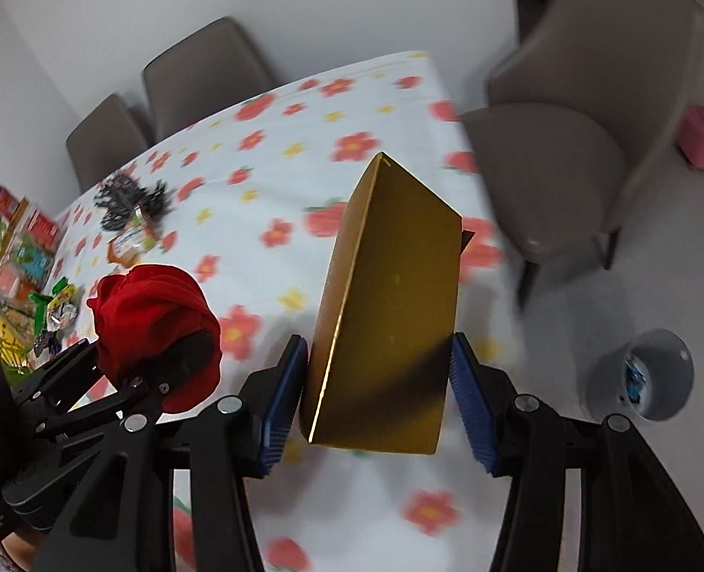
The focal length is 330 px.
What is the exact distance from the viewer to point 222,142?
1.556 feet

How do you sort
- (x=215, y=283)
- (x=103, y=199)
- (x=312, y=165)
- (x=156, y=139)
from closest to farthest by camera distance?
(x=215, y=283)
(x=312, y=165)
(x=103, y=199)
(x=156, y=139)

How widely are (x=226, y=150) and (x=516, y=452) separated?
1.704 feet

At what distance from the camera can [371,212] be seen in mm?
103

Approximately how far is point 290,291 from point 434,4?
98.7 cm

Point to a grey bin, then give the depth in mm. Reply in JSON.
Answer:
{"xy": [645, 374], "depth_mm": 642}

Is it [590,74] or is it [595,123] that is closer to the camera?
[590,74]

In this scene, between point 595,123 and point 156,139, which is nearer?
point 595,123

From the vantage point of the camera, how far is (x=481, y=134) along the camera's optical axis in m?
0.69

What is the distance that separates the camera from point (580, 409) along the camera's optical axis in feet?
2.36

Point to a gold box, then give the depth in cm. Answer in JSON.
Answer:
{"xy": [393, 300], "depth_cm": 10.4}

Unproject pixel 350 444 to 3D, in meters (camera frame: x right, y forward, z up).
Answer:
(-0.001, 0.095, -0.050)

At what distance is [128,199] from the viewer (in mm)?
423

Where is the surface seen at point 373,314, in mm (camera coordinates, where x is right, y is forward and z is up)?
(7, 101, -9)

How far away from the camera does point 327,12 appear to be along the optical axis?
2.414 feet

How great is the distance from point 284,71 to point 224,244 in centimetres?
88.1

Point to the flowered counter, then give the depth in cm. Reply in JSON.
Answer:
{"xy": [292, 172], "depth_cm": 36.9}

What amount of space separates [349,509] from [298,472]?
47 millimetres

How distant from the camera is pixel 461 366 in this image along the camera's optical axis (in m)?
0.10

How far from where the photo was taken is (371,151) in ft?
1.12
